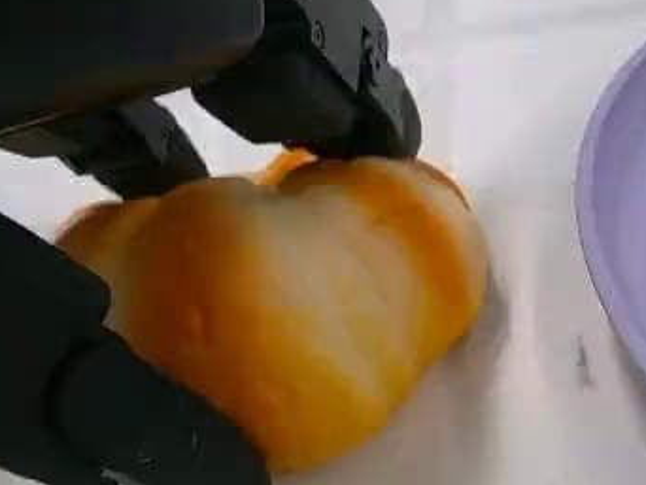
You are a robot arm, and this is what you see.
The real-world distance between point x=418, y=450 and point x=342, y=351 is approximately 3 cm.
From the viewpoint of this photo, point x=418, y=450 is 15 cm away.
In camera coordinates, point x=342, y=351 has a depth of 13 cm.
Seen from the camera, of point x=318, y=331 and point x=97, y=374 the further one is point x=318, y=331.
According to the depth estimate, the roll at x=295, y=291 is 13 cm from the camera.
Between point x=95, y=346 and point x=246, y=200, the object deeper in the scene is point x=246, y=200.
